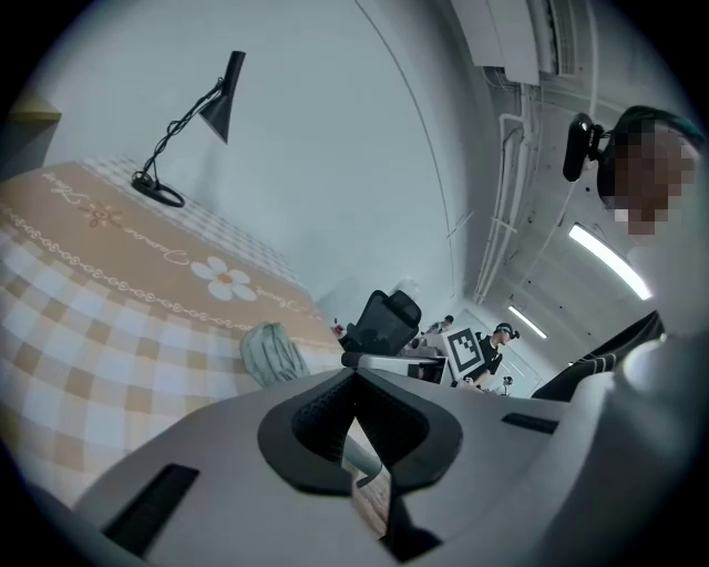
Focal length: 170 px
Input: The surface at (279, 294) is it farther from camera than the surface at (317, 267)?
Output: nope
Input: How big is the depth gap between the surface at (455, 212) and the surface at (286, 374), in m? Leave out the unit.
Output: 1.54
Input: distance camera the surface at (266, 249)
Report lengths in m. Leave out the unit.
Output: 0.78
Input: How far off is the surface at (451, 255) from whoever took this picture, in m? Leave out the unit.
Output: 2.36
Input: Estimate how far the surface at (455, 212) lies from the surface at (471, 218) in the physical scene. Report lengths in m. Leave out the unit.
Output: 0.56
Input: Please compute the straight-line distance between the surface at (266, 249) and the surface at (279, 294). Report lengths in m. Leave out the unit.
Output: 0.36
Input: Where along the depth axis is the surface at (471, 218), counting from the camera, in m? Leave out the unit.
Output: 2.06
